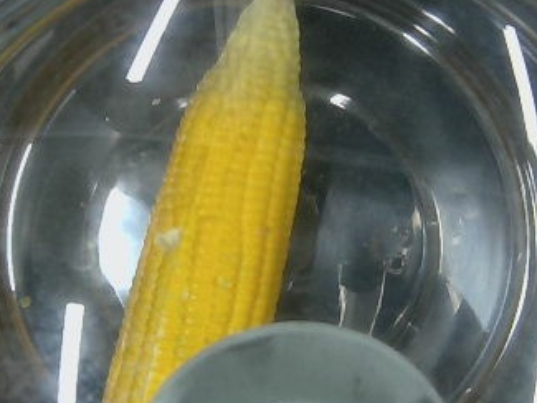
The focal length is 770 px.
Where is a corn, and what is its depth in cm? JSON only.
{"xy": [205, 283], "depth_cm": 23.7}
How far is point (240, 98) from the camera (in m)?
0.24
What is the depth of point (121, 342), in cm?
25.7
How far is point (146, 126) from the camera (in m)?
0.27
